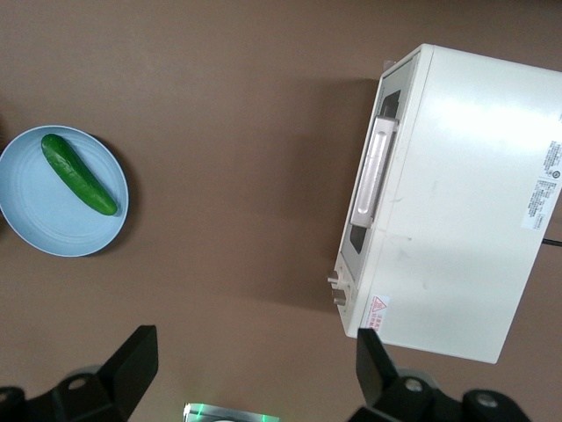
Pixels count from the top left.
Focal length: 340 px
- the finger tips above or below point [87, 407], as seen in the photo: Above
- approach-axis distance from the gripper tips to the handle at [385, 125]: 25.7 centimetres
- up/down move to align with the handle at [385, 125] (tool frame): Up by 12.2 centimetres
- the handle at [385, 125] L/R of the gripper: Right
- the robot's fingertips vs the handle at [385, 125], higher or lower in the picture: Lower
